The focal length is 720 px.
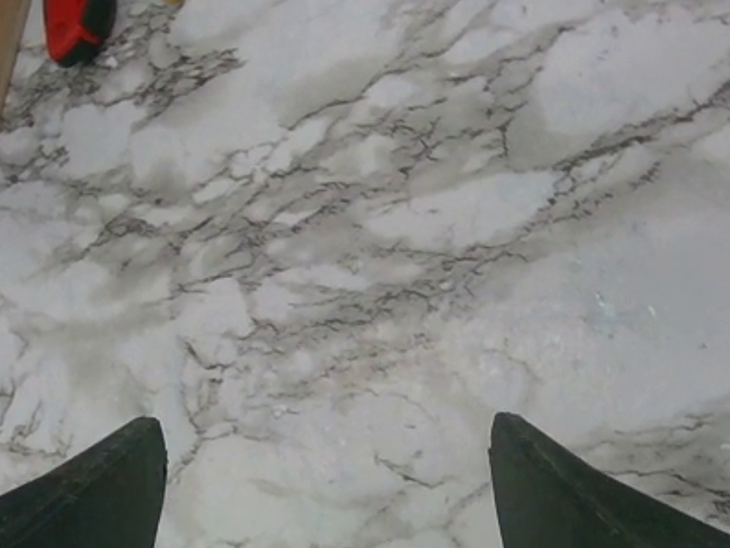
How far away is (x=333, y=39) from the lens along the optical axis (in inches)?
12.64

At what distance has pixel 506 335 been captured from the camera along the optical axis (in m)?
0.260

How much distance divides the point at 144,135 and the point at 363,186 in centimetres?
13.6

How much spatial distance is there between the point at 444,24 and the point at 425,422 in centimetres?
15.6

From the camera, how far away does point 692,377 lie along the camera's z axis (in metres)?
0.228

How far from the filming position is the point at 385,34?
0.308 meters

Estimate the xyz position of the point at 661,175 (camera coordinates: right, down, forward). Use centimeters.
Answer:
(9.8, -3.2, 24.4)

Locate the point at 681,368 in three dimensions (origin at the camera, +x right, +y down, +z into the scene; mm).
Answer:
(101, 30, 230)

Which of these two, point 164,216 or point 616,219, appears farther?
point 164,216

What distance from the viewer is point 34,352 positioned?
388 mm

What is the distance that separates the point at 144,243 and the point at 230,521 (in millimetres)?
143

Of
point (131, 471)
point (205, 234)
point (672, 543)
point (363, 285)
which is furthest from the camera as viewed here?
point (205, 234)

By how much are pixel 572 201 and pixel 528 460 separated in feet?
0.518

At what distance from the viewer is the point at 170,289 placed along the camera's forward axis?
1.130 ft

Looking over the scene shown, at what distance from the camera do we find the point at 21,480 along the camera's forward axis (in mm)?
377

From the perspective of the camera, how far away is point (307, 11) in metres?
0.331

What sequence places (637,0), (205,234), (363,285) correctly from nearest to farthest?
(637,0), (363,285), (205,234)

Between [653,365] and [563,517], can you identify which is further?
[653,365]

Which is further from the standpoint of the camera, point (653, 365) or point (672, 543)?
point (653, 365)

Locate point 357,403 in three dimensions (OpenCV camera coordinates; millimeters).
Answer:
(-3, 52, 285)

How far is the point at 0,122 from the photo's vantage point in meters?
0.435

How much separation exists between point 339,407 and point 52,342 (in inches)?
7.19

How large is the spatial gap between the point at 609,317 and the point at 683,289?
24 millimetres
